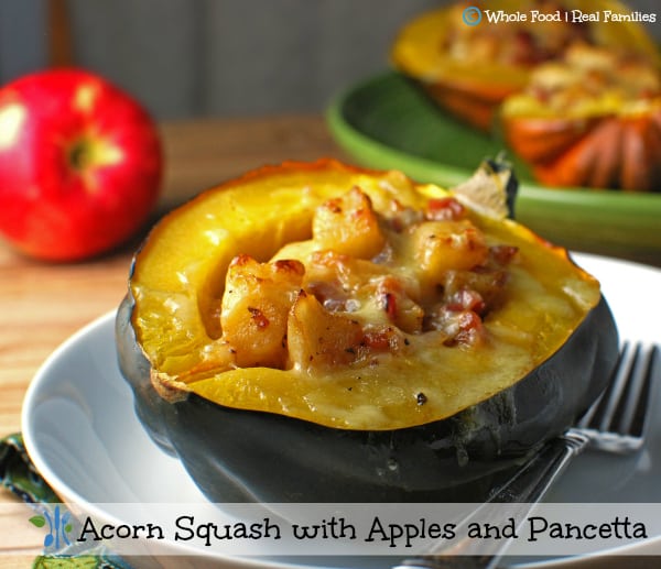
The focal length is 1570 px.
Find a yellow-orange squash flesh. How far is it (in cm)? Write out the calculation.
Pixel: (348, 382)
Endpoints: (130, 286), (583, 319)
Apparent size = √((583 − 130)² + (319 − 286)²) = 454 px
Actual size ≈ 11.2 cm
Depth = focal length × actual size / apparent size = 1570 × 11.2 / 454 = 38.7 cm
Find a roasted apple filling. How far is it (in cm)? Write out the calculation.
Pixel: (365, 286)
Endpoints: (221, 319), (515, 251)
Apparent size = √((515 − 221)² + (319 − 251)²) = 302 px
Actual size ≈ 7.4 cm
Depth = focal length × actual size / apparent size = 1570 × 7.4 / 302 = 38.5 cm
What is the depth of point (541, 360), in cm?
37.8
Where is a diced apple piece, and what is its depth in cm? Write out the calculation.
Pixel: (259, 309)
Endpoints: (251, 365), (266, 263)
Apparent size = √((266 − 251)² + (365 − 263)²) = 103 px
Actual size ≈ 2.5 cm
Depth = focal length × actual size / apparent size = 1570 × 2.5 / 103 = 38.1 cm
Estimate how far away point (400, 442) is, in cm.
36.0
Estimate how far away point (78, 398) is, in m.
0.432
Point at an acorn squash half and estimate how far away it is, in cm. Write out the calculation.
Pixel: (358, 337)
Endpoints: (116, 328), (614, 341)
Apparent size = √((614 − 116)² + (341 − 328)²) = 498 px
Actual size ≈ 12.0 cm
Depth = focal length × actual size / apparent size = 1570 × 12.0 / 498 = 37.8 cm
